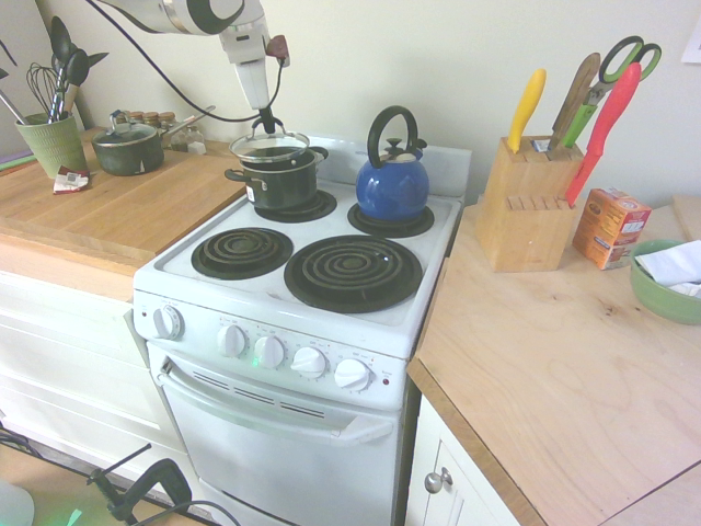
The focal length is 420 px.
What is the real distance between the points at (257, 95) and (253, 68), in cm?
4.3
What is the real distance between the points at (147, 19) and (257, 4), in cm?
17.3
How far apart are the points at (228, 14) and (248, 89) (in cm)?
11.4
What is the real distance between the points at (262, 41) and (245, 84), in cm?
7.4
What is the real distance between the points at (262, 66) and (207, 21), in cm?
11.0
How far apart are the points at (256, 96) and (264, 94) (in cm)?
1.4
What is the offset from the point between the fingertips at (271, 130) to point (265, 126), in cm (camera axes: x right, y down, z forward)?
-0.7, -0.3, -2.0
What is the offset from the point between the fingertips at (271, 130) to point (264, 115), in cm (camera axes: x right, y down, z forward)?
-0.5, -1.7, -4.1
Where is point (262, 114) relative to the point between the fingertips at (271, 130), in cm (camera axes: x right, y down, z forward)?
-0.9, -1.9, -4.4
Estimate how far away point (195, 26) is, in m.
0.616
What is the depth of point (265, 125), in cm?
85.5
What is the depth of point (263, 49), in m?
0.686
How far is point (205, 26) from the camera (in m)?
0.616
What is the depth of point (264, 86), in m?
0.713
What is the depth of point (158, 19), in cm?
63.1
